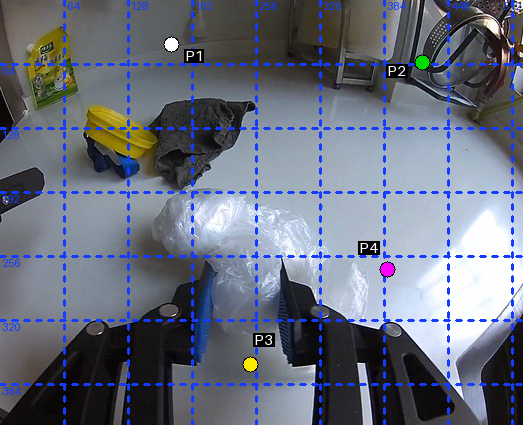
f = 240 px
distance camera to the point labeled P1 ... 0.395 m
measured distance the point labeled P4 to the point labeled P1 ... 0.541 m
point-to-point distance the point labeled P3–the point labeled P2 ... 0.438 m
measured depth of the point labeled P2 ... 0.264 m
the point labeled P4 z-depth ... 0.141 m
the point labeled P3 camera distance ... 0.104 m
